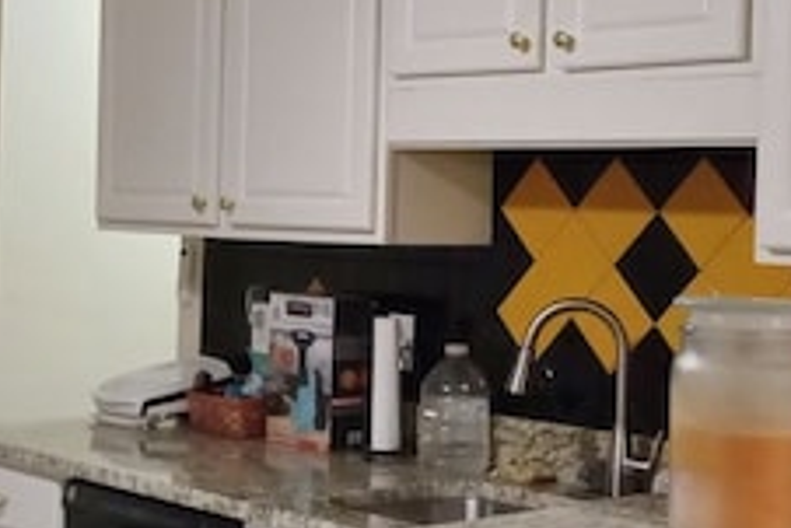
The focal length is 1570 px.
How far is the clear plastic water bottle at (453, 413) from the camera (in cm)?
326.4
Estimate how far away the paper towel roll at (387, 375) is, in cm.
339.6
